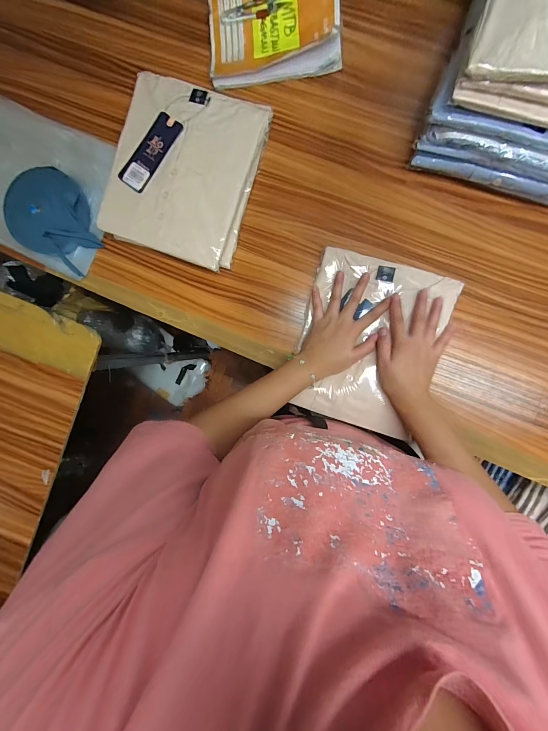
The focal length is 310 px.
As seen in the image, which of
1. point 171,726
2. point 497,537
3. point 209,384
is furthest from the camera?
point 209,384

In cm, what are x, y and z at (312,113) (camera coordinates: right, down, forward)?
(6.2, -40.1, 49.7)

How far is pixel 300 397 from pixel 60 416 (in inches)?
17.50

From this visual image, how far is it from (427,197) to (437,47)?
0.21 m

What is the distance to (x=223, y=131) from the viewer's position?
0.47m

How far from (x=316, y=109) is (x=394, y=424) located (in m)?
0.51

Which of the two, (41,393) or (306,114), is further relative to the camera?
(41,393)

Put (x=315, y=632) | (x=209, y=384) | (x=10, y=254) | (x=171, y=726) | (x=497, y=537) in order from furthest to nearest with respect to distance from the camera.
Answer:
(x=209, y=384) > (x=10, y=254) > (x=497, y=537) > (x=315, y=632) > (x=171, y=726)

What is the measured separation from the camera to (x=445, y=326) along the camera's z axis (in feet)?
1.51

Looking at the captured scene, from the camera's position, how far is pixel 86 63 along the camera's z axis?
1.794 feet

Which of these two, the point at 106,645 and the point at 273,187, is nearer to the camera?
the point at 106,645

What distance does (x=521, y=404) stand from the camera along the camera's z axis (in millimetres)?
484

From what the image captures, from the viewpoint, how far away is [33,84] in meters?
0.55

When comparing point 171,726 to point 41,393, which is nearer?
point 171,726

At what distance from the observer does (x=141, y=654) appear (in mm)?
133

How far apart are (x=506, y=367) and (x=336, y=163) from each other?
1.373 ft

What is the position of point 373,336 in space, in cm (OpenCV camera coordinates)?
(14.9, -4.4, 46.8)

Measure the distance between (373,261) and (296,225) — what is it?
0.14 metres

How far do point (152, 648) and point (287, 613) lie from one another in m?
0.06

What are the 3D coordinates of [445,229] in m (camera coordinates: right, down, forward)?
(0.267, -0.212, 0.486)

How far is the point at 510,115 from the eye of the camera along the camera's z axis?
0.36 meters

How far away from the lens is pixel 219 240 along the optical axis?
1.587 ft

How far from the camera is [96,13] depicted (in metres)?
0.54
